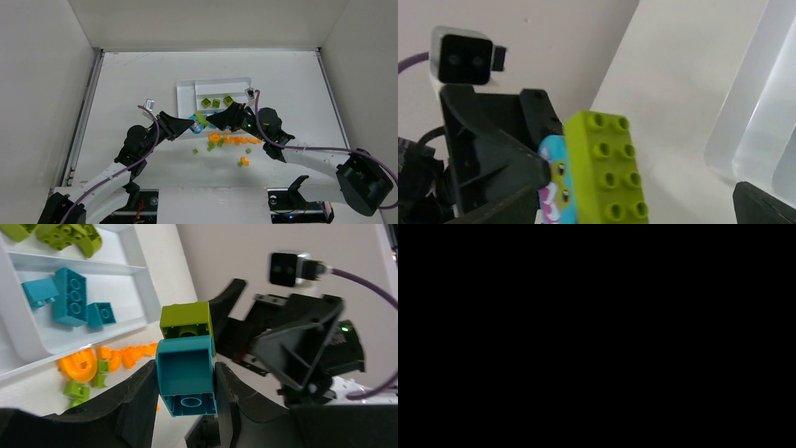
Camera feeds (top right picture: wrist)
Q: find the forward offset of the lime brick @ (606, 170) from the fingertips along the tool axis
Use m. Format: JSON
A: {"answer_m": 0.021}
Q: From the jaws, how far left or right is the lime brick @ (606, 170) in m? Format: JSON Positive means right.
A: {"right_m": -0.015}
